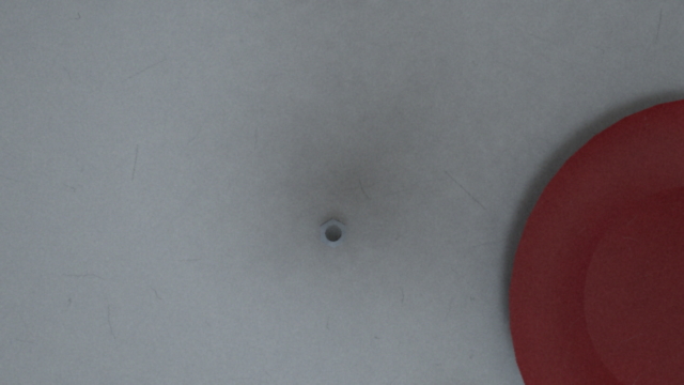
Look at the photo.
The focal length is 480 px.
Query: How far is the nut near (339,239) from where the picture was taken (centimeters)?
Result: 24.0
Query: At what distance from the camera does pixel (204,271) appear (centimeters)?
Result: 24.4
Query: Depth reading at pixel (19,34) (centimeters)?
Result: 23.8
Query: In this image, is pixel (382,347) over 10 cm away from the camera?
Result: yep
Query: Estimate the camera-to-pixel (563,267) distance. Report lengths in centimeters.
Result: 24.3
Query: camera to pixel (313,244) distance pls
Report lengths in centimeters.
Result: 24.7
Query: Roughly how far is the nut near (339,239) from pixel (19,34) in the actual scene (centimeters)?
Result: 18.7
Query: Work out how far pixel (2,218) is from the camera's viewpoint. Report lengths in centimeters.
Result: 23.9
